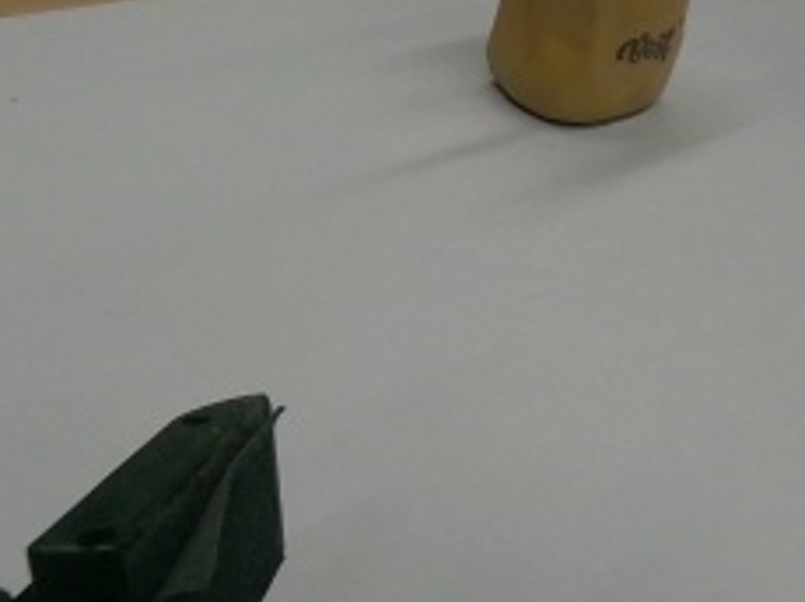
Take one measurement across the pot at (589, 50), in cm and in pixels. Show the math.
True size ≈ 7.9 cm
Edges: (488, 56), (673, 56)
Size in the image = 673 - 488 = 185 px
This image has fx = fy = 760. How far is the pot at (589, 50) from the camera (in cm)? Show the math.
Distance = focal length * true size / size in the image = 760 * 7.9 / 185 = 32.5 cm
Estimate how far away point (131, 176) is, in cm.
26.4
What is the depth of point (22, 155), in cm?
26.5
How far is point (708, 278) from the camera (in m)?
0.266
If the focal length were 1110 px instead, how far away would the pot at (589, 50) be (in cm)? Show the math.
Distance = focal length * true size / size in the image = 1110 * 7.9 / 185 = 47.4 cm
